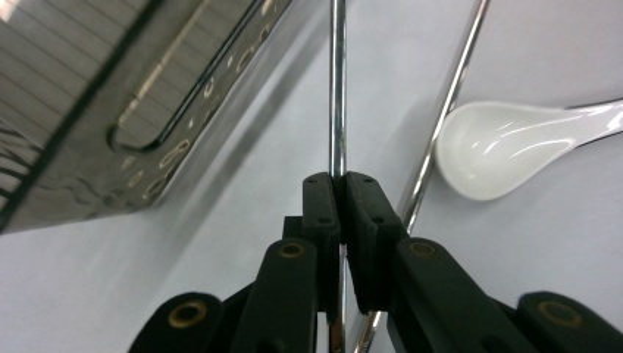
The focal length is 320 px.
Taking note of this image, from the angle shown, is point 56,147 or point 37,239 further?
point 37,239

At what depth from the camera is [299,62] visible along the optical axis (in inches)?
6.08

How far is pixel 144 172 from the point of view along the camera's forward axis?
12.5 cm

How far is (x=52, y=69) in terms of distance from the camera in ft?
0.505

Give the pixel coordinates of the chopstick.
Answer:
[337,88]

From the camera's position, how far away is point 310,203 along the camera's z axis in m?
0.089

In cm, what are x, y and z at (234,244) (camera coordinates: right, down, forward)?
(-3.7, 3.3, 15.3)

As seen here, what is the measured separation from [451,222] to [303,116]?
0.087m

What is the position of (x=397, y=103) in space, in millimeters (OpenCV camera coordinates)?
(41, -35, 153)

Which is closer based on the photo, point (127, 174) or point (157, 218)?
point (127, 174)

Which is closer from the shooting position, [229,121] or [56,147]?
[56,147]

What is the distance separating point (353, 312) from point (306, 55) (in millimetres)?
125

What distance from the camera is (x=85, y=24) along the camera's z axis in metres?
0.154

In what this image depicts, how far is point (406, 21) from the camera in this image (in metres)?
0.154

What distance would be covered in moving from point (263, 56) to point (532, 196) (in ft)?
0.478

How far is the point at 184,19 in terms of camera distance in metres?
0.090

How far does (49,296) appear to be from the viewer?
0.505 ft

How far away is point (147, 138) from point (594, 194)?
0.649 feet
